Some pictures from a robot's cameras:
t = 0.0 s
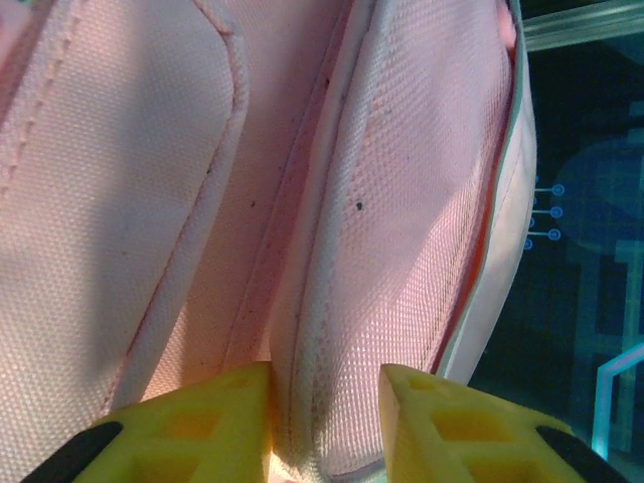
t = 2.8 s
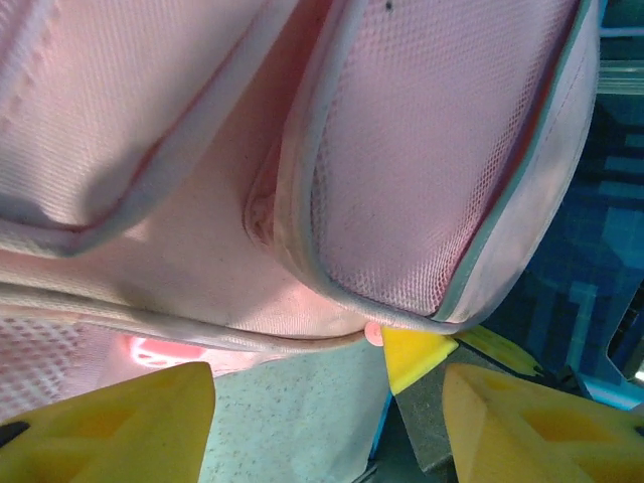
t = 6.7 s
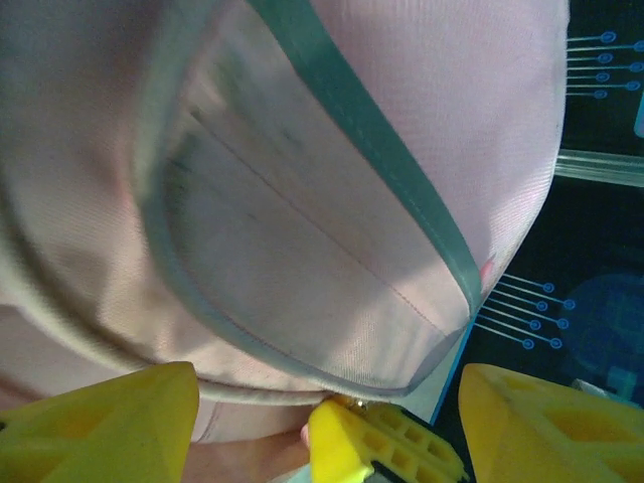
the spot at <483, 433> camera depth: 8 cm
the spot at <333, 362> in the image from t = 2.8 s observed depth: 39 cm
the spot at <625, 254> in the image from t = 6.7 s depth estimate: 67 cm
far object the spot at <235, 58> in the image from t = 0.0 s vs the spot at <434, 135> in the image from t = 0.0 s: The spot at <434, 135> in the image from t = 0.0 s
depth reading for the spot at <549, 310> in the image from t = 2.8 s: 61 cm
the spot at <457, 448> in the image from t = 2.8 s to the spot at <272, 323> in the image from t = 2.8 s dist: 6 cm
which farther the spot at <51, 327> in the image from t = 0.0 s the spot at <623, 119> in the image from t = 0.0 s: The spot at <623, 119> in the image from t = 0.0 s
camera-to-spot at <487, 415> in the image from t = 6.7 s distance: 8 cm
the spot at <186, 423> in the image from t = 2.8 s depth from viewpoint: 8 cm
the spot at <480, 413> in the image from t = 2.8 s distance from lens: 7 cm
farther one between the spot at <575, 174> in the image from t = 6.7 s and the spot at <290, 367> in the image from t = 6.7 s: The spot at <575, 174> in the image from t = 6.7 s
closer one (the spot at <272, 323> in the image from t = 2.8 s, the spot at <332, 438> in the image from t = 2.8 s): The spot at <272, 323> in the image from t = 2.8 s
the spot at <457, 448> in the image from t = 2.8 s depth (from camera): 9 cm
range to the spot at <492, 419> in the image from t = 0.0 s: 7 cm
